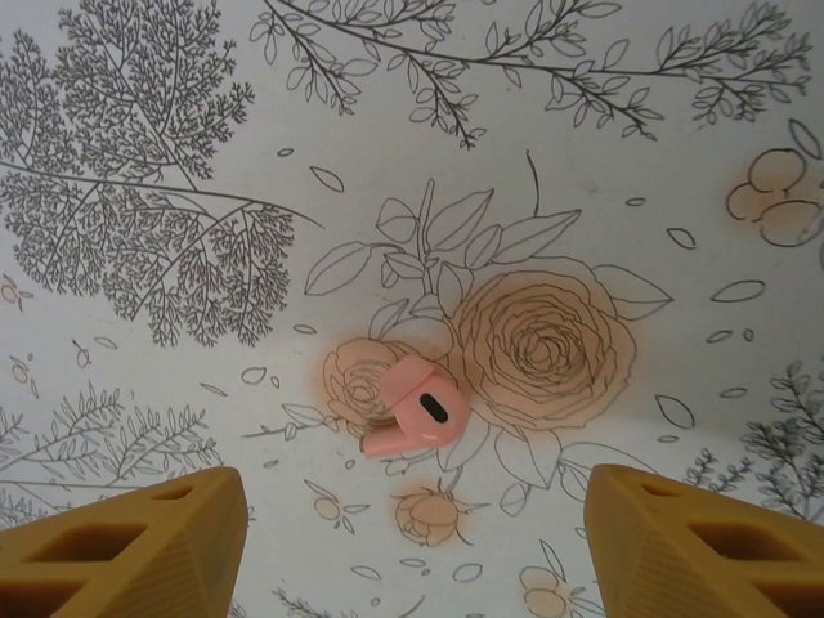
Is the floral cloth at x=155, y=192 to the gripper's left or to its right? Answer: Left.
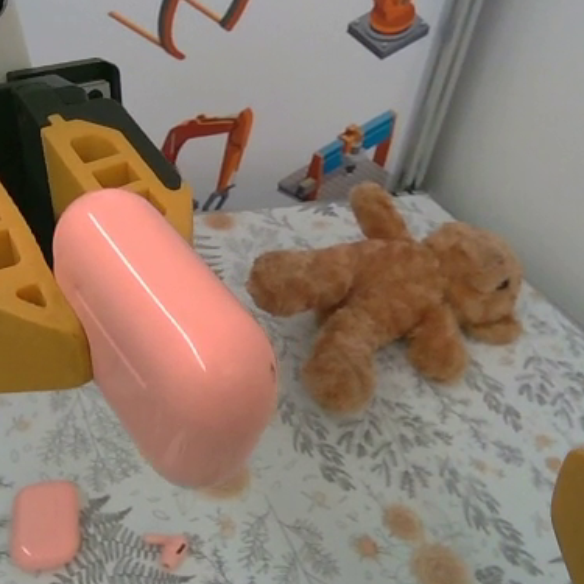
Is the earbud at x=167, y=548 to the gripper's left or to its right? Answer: Left.
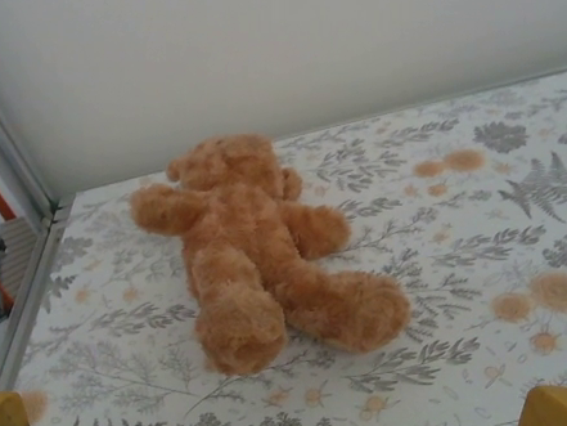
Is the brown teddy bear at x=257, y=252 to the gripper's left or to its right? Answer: Left.
